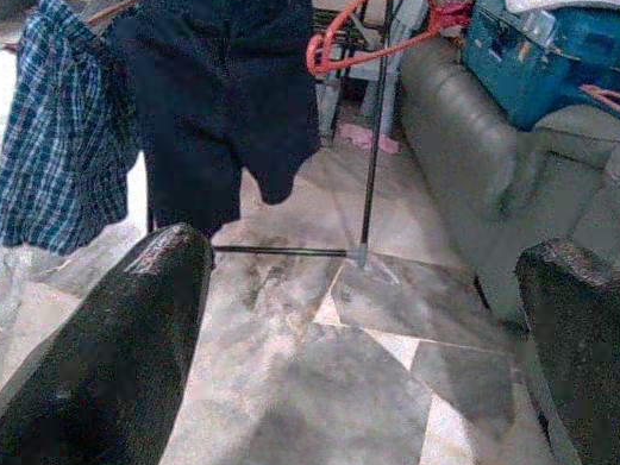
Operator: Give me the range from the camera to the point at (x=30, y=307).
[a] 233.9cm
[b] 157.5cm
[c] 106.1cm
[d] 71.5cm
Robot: c
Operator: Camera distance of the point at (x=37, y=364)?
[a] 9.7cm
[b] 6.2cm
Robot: b
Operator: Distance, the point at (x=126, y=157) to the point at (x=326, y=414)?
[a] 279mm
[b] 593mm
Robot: b
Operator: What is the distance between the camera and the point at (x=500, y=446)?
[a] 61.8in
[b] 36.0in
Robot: b
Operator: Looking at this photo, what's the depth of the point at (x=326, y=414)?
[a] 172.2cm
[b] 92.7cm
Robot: b
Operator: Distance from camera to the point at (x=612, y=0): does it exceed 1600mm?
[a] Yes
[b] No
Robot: b
